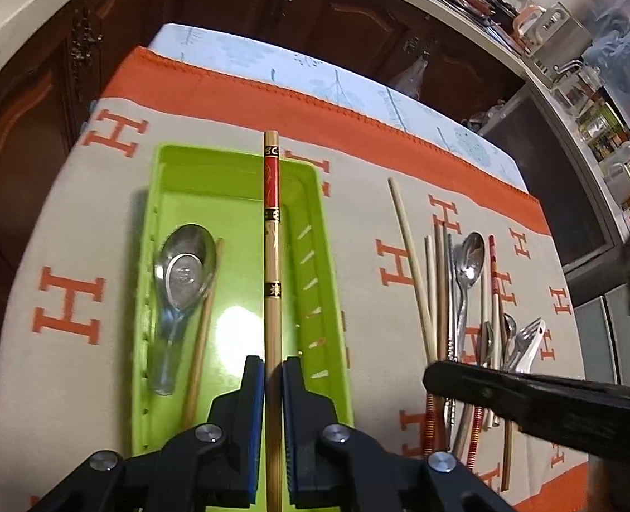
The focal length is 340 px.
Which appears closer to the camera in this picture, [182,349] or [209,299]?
[182,349]

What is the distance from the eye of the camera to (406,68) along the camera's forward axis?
0.88m

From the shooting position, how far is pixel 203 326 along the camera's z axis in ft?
0.68

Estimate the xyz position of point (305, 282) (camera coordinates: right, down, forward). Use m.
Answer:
(-0.007, 0.018, 0.239)

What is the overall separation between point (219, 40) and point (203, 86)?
129 mm

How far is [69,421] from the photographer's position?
145mm

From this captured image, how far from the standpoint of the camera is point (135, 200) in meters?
0.23

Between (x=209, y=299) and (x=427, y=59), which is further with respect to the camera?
(x=427, y=59)

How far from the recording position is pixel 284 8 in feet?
2.25

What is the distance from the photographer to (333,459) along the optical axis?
0.232 ft

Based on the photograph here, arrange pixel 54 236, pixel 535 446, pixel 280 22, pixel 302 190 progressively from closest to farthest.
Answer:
pixel 54 236
pixel 302 190
pixel 535 446
pixel 280 22

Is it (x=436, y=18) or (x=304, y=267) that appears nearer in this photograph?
(x=304, y=267)

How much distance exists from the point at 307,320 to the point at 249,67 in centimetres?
31.3

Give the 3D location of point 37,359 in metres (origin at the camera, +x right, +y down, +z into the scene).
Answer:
(-0.165, 0.061, 0.149)

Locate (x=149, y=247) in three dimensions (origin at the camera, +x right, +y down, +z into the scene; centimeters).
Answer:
(-9.4, -0.5, 18.0)

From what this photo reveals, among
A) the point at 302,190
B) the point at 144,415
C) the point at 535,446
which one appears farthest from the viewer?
the point at 535,446

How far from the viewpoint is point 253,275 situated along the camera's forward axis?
0.24 metres

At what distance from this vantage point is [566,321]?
1.417 feet

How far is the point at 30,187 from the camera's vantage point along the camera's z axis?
31.0cm

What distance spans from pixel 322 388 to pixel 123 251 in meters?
0.16

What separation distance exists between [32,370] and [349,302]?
23.3cm

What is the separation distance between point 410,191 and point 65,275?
0.34 metres

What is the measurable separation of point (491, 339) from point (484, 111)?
1.00 meters
